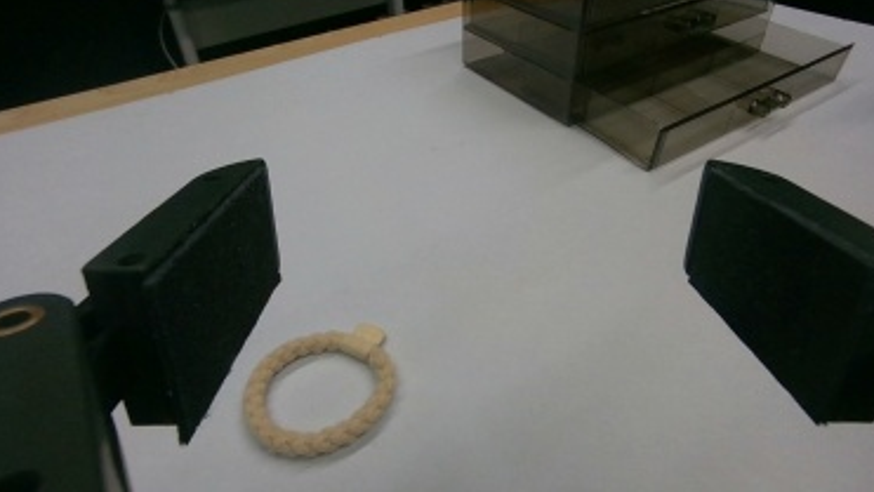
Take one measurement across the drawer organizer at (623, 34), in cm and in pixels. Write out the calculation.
Actual size ~ 29.7 cm
Opposite edges: (465, 48), (849, 48)
Apparent size = 849 - 465 = 384 px
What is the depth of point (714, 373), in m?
0.211
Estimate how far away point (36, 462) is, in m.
0.044
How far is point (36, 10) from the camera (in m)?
1.499
